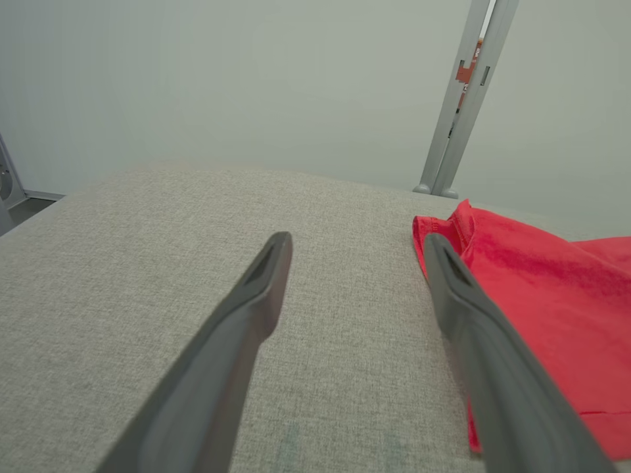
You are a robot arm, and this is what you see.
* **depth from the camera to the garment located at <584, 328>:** 20.5 cm
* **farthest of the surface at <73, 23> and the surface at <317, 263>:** The surface at <73, 23>
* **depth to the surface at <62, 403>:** 16.8 cm
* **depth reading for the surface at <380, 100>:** 62.0 cm
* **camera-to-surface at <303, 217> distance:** 31.5 cm
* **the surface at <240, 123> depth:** 68.6 cm
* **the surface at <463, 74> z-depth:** 56.9 cm
